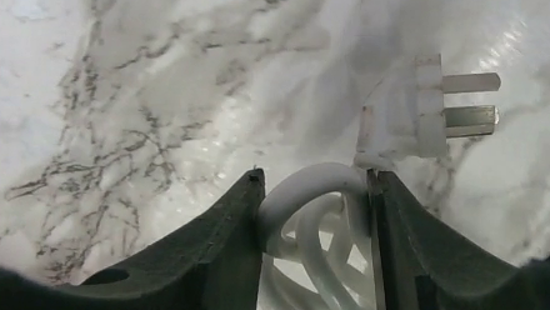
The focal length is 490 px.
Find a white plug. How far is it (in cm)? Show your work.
Location: (406, 121)
Edges: (425, 157), (432, 55)
Size in the image = √((432 - 425)² + (157 - 55)²) = 102 px
Physical size ≈ 3.6 cm
Depth = focal length · physical size / size in the image = 490 · 3.6 / 102 = 17.3 cm
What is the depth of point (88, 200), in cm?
21.6
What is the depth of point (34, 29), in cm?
19.8
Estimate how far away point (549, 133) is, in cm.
21.0
